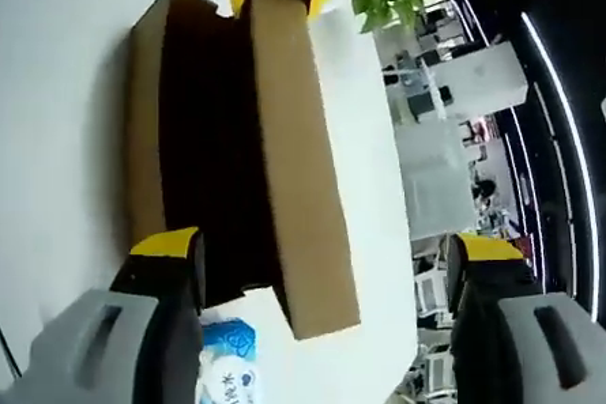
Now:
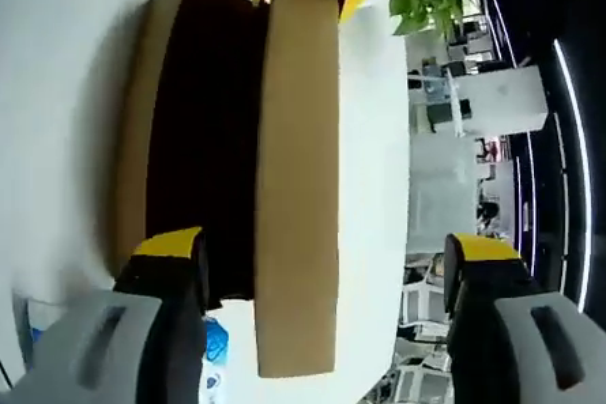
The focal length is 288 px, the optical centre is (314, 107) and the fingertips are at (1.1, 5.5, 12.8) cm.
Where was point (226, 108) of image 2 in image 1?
[220, 115]
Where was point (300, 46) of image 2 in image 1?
[283, 54]
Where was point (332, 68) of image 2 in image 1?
[312, 72]
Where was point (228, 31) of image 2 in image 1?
[211, 48]
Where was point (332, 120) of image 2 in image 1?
[321, 121]
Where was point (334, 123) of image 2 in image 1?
[323, 124]
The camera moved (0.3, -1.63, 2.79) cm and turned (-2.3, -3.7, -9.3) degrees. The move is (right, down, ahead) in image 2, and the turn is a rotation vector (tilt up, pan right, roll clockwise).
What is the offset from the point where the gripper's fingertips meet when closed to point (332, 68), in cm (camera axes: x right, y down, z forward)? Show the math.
Same point in image 1: (312, 72)
Lens distortion: small
With the camera's turn undone = (312, 72) rotated by (2.3, 3.7, 9.3) degrees = (337, 62)
Disparity in y = 62 - 68 = -6 px, too small to triangulate
Depth ≈ 16.0 cm
Right of the camera = (x - centre x) × depth / focal length = (332 - 314) × 16.0 / 288 = 1.0 cm
Down from the camera = (y - centre y) × depth / focal length = (68 - 107) × 16.0 / 288 = -2.2 cm
Offset = (right, down, depth) - fingertips = (1.0, -2.2, 16.0) - (1.1, 5.5, 12.8) = (-0.1, -7.7, 3.2) cm
Is that point where the fingertips would close? no
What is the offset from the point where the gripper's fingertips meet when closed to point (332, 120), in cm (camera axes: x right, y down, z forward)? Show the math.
Same point in image 1: (321, 121)
Lens distortion: small
With the camera's turn undone = (321, 121) rotated by (2.3, 3.7, 9.3) degrees = (338, 112)
Disparity in y = 112 - 120 = -8 px, too small to triangulate
Depth ≈ 15.2 cm
Right of the camera = (x - centre x) × depth / focal length = (332 - 314) × 15.2 / 288 = 0.9 cm
Down from the camera = (y - centre y) × depth / focal length = (120 - 107) × 15.2 / 288 = 0.7 cm
Offset = (right, down, depth) - fingertips = (0.9, 0.7, 15.2) - (1.1, 5.5, 12.8) = (-0.2, -4.8, 2.4) cm
Is that point where the fingertips would close? no
